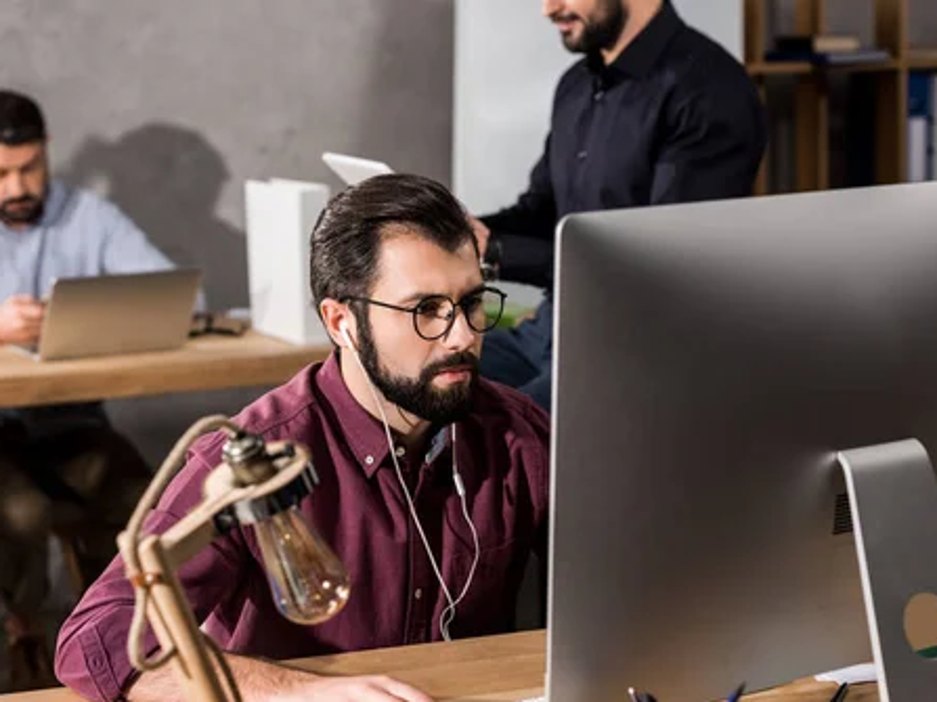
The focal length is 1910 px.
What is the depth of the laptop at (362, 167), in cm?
385.1
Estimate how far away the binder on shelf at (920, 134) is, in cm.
541.8
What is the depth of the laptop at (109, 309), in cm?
401.6
